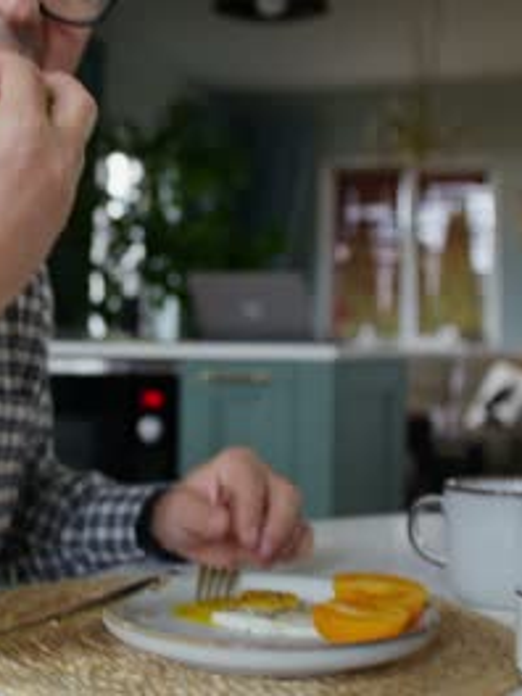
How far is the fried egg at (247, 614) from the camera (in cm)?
72.9
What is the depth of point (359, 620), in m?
0.665
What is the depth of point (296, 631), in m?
0.634
